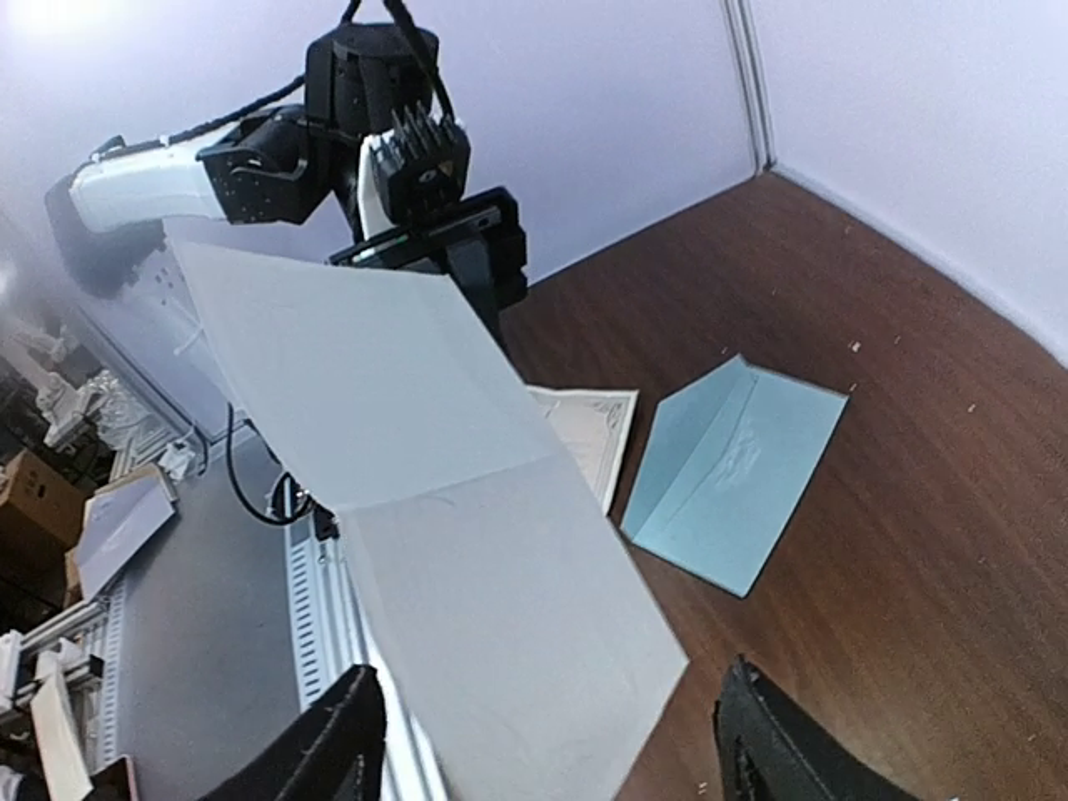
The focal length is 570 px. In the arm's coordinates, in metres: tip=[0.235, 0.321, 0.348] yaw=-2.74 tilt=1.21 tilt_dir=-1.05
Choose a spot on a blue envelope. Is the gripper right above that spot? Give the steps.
Blue envelope: pixel (735, 476)
Where the gripper would land: (700, 793)
Gap right in the picture ≈ 0.069 m
Gap up in the picture ≈ 0.259 m
Picture right, in the arm's axes = (cos(yaw), sin(yaw)) = (cos(-2.74), sin(-2.74)) = (-0.920, -0.391)
Picture up, in the arm's axes = (-sin(yaw), cos(yaw)) = (0.391, -0.920)
Move = gap right * picture right + gap up * picture up = 0.069 * (-0.920, -0.391) + 0.259 * (0.391, -0.920) = (0.038, -0.265) m
New position = tip + move = (0.235, 0.321) + (0.038, -0.265) = (0.273, 0.056) m
Distance to move = sqrt(0.038^2 + (-0.265)^2) = 0.268 m
Lined up (within 0.02 m)? 0.268 >= 0.02, so no
